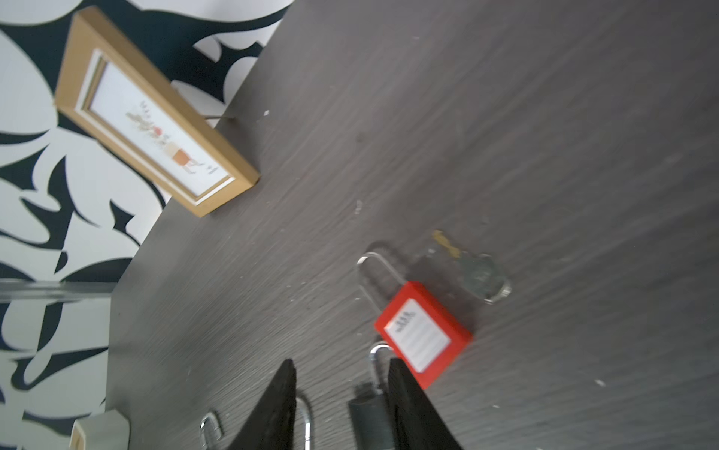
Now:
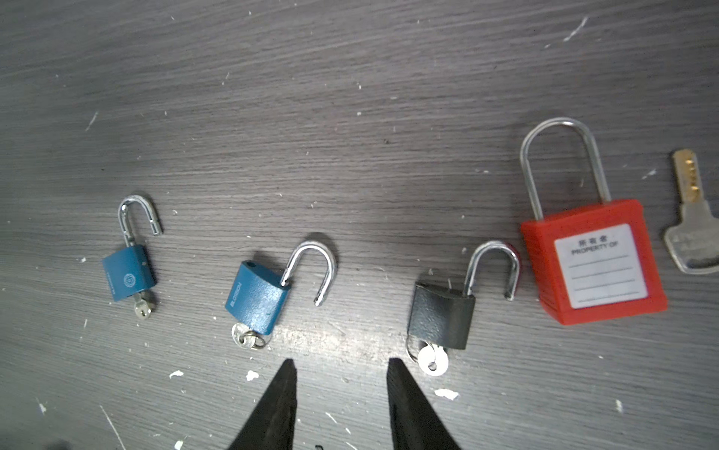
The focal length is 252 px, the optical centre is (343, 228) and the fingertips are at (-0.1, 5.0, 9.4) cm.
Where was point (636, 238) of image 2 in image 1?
[421, 305]
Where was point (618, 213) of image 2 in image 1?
[405, 293]
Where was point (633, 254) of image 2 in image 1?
[426, 316]
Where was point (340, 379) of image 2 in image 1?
out of view
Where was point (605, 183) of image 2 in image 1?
[401, 275]
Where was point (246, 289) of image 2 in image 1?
out of view
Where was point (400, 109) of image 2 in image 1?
[307, 287]
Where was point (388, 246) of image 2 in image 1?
[332, 379]
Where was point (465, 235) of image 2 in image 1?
[366, 346]
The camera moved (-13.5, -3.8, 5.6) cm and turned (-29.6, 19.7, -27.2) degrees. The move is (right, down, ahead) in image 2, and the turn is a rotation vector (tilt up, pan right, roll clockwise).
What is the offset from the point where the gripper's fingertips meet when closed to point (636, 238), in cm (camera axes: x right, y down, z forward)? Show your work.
In image 1: (421, 305)
Lens distortion: small
Corrected for the turn = (421, 305) rotated by (29.6, -19.7, 27.2) degrees = (322, 180)
Shift in x = 322 - 636 = -314 px
Pixels from centre = 322 - 343 = -21 px
Depth = (focal length × move right - pixels from centre × move ahead) / shift = (252 × (-13.5) - (-21) × 5.6) / (-314) = (-3402 - (-117.6)) / (-314) = -3284.4 / (-314) = 10.5 cm
Right of the camera = (x - centre x) × depth / focal length = (636 - 343) × 10.5 / 252 = 12.2 cm
Down from the camera = (y - centre y) × depth / focal length = (238 - 228) × 10.5 / 252 = 0.4 cm
From the fingertips = (right, down, depth) - fingertips = (12.2, 0.4, 10.5) - (-0.1, 5.0, 9.4) = (12.3, -4.6, 1.1) cm
Between the fingers? no
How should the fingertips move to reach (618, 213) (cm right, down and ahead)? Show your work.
In image 1: (405, 293)
Lens distortion: small
Corrected for the turn = (405, 293) rotated by (29.6, -19.7, 27.2) degrees = (314, 164)
Shift in x = 314 - 618 = -304 px
Pixels from centre = 314 - 343 = -29 px
Depth = (focal length × move right - pixels from centre × move ahead) / shift = (252 × (-13.5) - (-29) × 5.6) / (-304) = (-3402 - (-162.4)) / (-304) = -3239.6 / (-304) = 10.7 cm
Right of the camera = (x - centre x) × depth / focal length = (618 - 343) × 10.7 / 252 = 11.7 cm
Down from the camera = (y - centre y) × depth / focal length = (213 - 228) × 10.7 / 252 = -0.6 cm
From the fingertips = (right, down, depth) - fingertips = (11.7, -0.6, 10.7) - (-0.1, 5.0, 9.4) = (11.8, -5.6, 1.3) cm
Between the fingers? no
